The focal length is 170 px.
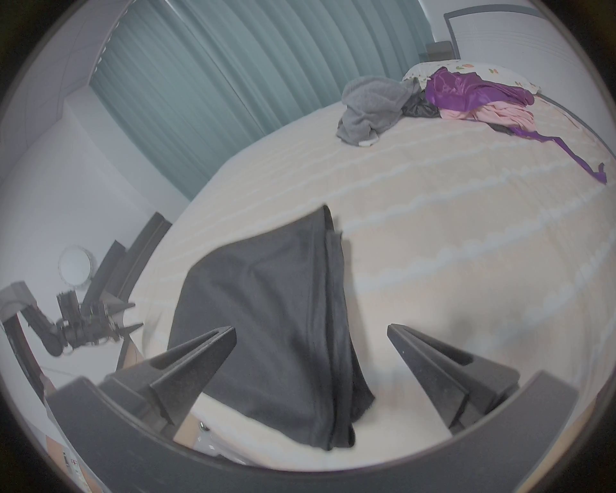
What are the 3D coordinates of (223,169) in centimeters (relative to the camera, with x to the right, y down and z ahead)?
(-63.5, -58.1, 110.0)

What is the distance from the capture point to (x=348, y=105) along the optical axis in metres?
0.30

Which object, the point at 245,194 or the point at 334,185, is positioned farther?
the point at 245,194

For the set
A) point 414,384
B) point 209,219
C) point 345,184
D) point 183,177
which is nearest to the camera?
point 414,384

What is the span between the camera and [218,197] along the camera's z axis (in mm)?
596

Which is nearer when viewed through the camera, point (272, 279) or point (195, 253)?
point (272, 279)

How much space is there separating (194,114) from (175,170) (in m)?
0.91

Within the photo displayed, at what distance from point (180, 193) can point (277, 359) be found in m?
2.79

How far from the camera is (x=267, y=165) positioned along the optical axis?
1.724ft

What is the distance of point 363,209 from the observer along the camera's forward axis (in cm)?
20.3

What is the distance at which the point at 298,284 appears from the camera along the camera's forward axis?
0.16m

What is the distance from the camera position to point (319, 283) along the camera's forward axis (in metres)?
0.15

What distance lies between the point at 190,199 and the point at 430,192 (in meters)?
2.87

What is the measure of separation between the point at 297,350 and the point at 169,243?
0.79 metres

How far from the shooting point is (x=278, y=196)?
33.3 cm

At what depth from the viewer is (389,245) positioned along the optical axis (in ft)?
0.52

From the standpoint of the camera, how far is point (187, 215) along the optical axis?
2.462 ft

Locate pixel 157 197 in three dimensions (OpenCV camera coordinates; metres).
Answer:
(-2.031, -0.674, 1.719)

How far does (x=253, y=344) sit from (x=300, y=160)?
0.42m

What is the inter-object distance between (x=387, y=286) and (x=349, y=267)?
42 mm

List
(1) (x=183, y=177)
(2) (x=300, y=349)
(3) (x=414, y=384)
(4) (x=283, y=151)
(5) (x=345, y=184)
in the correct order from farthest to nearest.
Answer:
(1) (x=183, y=177) > (4) (x=283, y=151) > (5) (x=345, y=184) > (2) (x=300, y=349) > (3) (x=414, y=384)

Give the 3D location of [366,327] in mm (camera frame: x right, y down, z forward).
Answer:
(48, 66, 125)

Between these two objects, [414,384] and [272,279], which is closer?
[414,384]
